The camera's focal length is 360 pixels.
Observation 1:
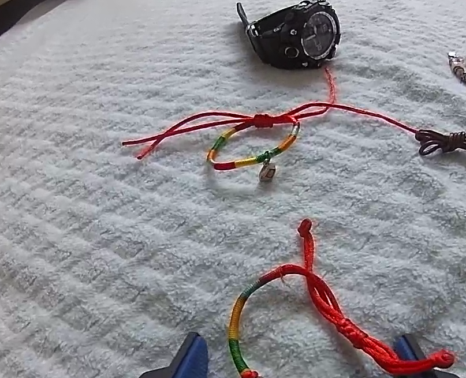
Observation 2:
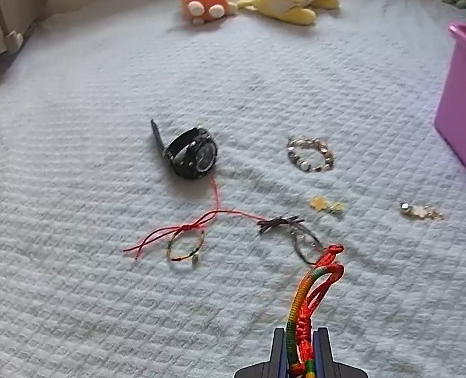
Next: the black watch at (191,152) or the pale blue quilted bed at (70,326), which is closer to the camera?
pale blue quilted bed
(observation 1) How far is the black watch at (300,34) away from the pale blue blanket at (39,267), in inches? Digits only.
8.5
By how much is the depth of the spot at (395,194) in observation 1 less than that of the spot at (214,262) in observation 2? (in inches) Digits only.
9.2
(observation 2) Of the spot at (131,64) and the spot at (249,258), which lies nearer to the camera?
spot at (249,258)
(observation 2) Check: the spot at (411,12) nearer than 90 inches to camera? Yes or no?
yes
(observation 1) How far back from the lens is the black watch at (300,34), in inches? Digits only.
9.2
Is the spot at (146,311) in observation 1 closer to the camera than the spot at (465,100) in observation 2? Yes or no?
yes
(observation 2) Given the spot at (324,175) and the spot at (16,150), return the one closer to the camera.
spot at (324,175)
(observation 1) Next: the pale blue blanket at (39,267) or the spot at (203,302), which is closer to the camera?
spot at (203,302)
